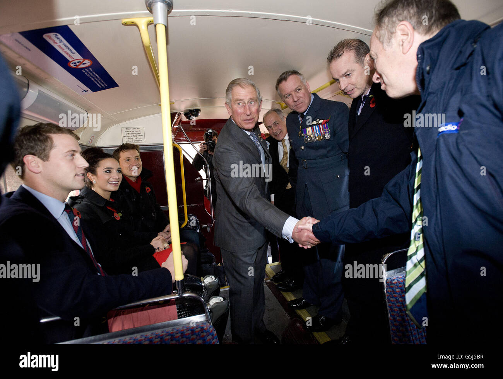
what depth is the man in dark suit with poppy at (370, 177) at
The man in dark suit with poppy at (370, 177) sits about 1.70 m away.

The man in grey suit at (247, 210) — depth?
Approximately 1.76 m.

Please give distance of the gold tie at (285, 160) from the man in dark suit with poppy at (370, 177).
They're about 1.04 m apart.

need distance the man in grey suit at (247, 210) to the black leather shoe at (321, 323)
Approximately 0.99 m.

What distance separates the black leather shoe at (321, 323) from the camera?
It's 2.06 m away.

Which of the two, pixel (383, 31) or the gold tie at (285, 160), is further from the camera?
That's the gold tie at (285, 160).

In this image, is pixel (408, 71) over 2 m away from the camera?
Nope.

Figure out whether pixel (401, 5) or pixel (442, 218) is nearer the camera.
It looks like pixel (442, 218) is nearer.

